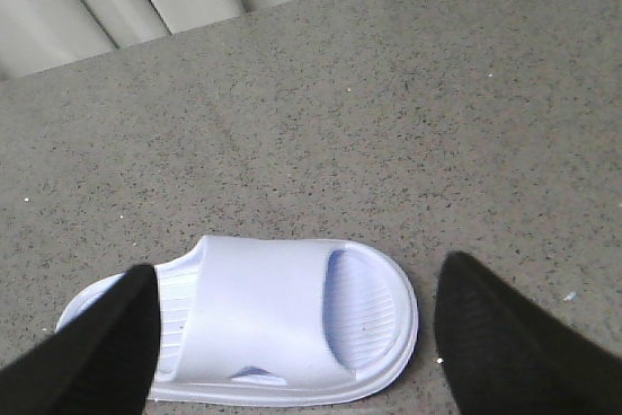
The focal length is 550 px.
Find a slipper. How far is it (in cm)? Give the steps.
Pixel: (274, 323)
Edge pixels: (281, 406), (287, 241)
Size in pixels = sqrt((287 - 281)**2 + (406 - 241)**2) = 165 px
Physical size ~ 9.3 cm
Depth = focal length * physical size / size in pixels = 550 * 9.3 / 165 = 31.0 cm
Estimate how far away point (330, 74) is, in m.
0.509
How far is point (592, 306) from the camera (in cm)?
29.8
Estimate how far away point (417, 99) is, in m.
0.449
